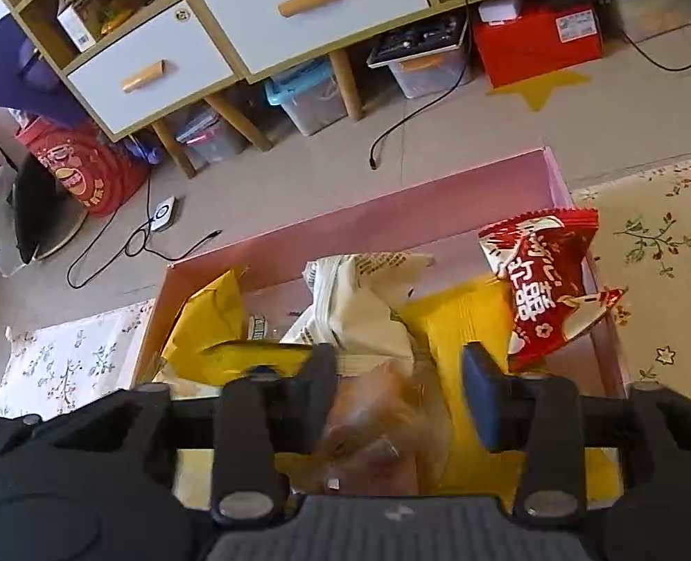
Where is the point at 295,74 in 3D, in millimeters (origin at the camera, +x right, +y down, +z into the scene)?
(-106, -408, 972)

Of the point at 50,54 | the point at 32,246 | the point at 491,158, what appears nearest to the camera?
the point at 491,158

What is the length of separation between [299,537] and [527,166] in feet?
0.781

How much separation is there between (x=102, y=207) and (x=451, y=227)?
126.5 centimetres

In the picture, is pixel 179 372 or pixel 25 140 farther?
pixel 25 140

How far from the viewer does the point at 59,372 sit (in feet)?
1.354

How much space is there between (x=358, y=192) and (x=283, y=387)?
0.810m

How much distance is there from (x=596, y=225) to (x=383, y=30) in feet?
2.495

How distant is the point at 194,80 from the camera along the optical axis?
0.944m

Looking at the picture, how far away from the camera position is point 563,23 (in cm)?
75.6

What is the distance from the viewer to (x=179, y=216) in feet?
3.696

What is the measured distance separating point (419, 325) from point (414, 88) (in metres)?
0.828

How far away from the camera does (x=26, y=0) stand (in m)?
0.799

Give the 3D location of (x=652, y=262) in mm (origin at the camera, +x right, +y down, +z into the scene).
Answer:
(152, -6, 224)

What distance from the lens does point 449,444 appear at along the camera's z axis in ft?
0.588

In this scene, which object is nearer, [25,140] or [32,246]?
[25,140]

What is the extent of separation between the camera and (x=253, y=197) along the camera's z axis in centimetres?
103.2

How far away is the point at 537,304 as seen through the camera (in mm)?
169

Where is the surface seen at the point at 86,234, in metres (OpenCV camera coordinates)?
(-0.739, -0.116, 1.332)

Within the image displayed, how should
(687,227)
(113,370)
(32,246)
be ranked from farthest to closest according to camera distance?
(32,246) → (113,370) → (687,227)

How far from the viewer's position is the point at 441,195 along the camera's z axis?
271 mm

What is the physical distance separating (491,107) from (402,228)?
67.7 centimetres

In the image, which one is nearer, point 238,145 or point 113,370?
point 113,370
